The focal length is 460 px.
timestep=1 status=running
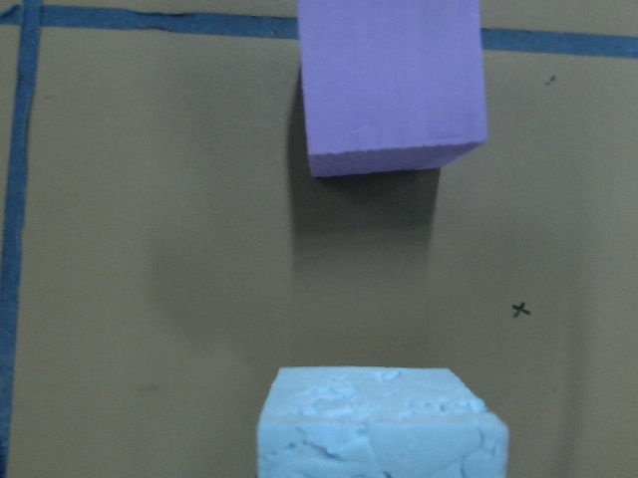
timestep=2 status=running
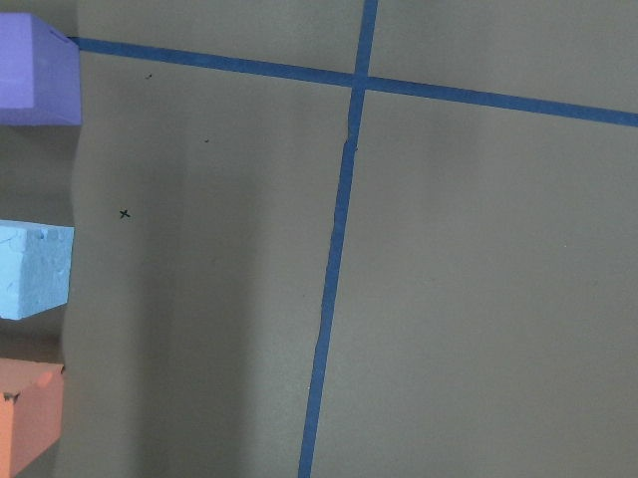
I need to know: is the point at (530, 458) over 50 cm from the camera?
no
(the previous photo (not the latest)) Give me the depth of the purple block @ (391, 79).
15.1 cm
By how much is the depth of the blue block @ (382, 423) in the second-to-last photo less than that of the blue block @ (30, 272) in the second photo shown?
19.8 cm
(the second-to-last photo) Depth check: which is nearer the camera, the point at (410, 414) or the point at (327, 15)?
the point at (410, 414)
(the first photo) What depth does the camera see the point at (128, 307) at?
21.2 cm
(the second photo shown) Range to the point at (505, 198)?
36.0 cm
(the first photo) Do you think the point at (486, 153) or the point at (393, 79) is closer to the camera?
the point at (393, 79)
